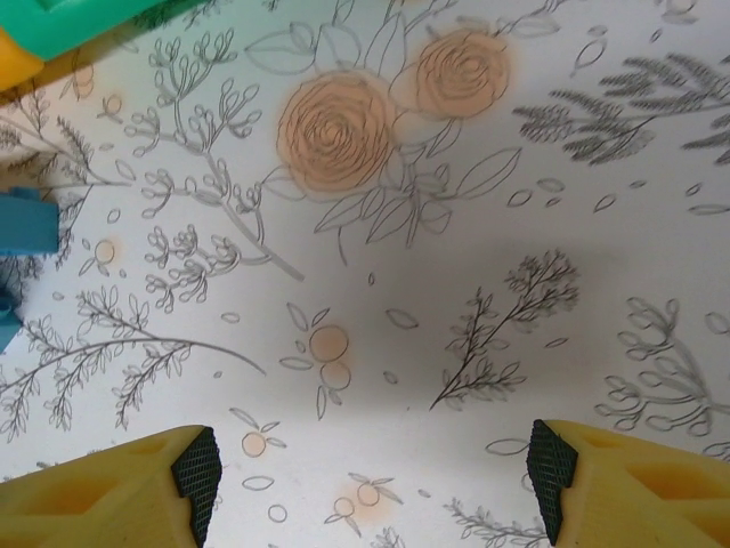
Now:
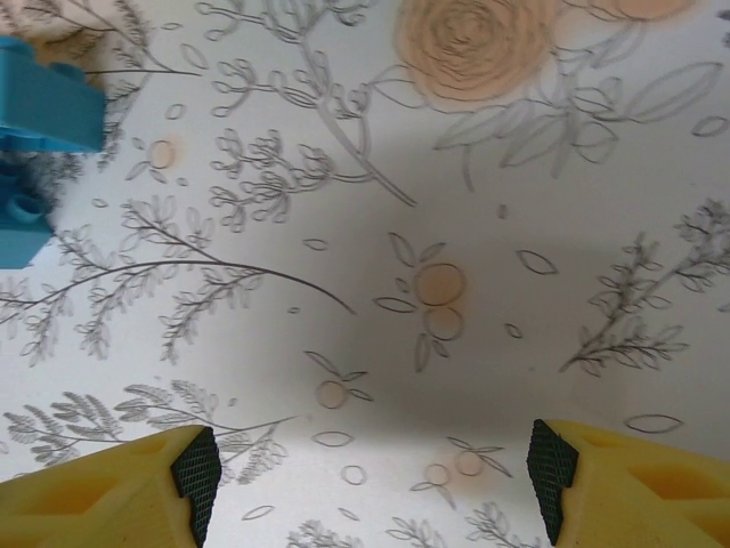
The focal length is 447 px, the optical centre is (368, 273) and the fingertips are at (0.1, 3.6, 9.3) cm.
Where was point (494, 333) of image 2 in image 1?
[375, 381]
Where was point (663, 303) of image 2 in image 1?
[502, 344]
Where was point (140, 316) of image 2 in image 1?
[96, 390]
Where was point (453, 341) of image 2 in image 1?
[344, 391]
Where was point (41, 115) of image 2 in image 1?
[5, 233]
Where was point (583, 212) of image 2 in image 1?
[433, 275]
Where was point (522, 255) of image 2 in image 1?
[390, 313]
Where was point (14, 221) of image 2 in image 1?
out of view
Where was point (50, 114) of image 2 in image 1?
[9, 231]
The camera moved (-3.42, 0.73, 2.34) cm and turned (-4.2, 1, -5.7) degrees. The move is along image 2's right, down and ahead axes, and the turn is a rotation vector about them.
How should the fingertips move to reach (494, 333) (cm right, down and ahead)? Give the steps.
In image 1: (375, 381)
Lens distortion: small
Without the rotation = (375, 381) rotated by (4.2, -1, 5.7) degrees = (358, 347)
Disparity in x = 358 - 494 = -136 px
Pixels from centre = 358 - 368 = -10 px
Depth = (focal length * move right - pixels from centre * move ahead) / disparity = (447 * (-3.42) - (-10) * 2.34) / (-136) = (-1528.74 - (-23.4)) / (-136) = -1505.34 / (-136) = 11.1 cm
Right of the camera = (x - centre x) * depth / focal length = (494 - 368) * 11.1 / 447 = 3.1 cm
Down from the camera = (y - centre y) * depth / focal length = (333 - 273) * 11.1 / 447 = 1.5 cm
Offset = (right, down, depth) - fingertips = (3.1, 1.5, 11.1) - (0.1, 3.6, 9.3) = (3.0, -2.1, 1.8) cm
Between the fingers? no
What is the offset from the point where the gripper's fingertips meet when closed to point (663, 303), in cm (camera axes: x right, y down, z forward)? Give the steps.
In image 1: (502, 344)
Lens distortion: small
Without the rotation = (502, 344) rotated by (4.2, -1, 5.7) degrees = (486, 323)
Disparity in x = 486 - 663 = -177 px
Pixels from centre = 486 - 368 = 118 px
Depth = (focal length * move right - pixels from centre * move ahead) / disparity = (447 * (-3.42) - 118 * 2.34) / (-177) = (-1528.74 - 276.12) / (-177) = -1804.86 / (-177) = 10.2 cm
Right of the camera = (x - centre x) * depth / focal length = (663 - 368) * 10.2 / 447 = 6.7 cm
Down from the camera = (y - centre y) * depth / focal length = (303 - 273) * 10.2 / 447 = 0.7 cm
Offset = (right, down, depth) - fingertips = (6.7, 0.7, 10.2) - (0.1, 3.6, 9.3) = (6.6, -2.9, 0.9) cm
Between the fingers? no
